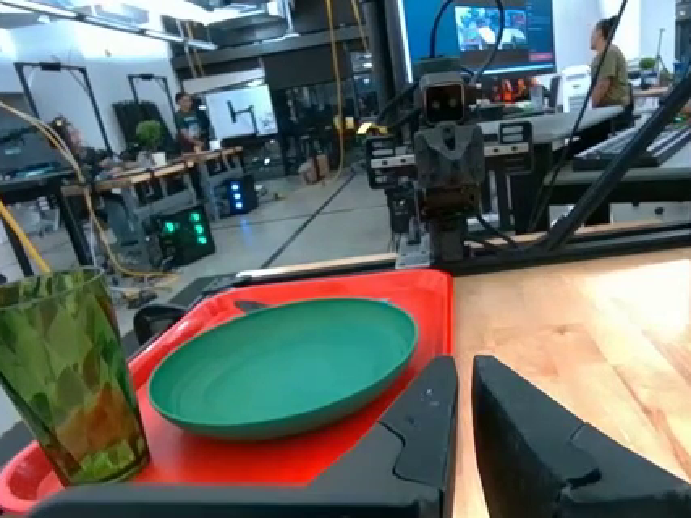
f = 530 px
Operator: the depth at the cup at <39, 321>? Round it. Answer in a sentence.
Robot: The camera is 34 cm from the cup at <39, 321>.
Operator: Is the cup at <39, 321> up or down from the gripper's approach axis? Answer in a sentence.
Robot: To aim directly at the cup at <39, 321>, the end effector must shift, in its own frame, down.
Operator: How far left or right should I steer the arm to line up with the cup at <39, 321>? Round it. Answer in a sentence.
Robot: It's 26 cm to the left.
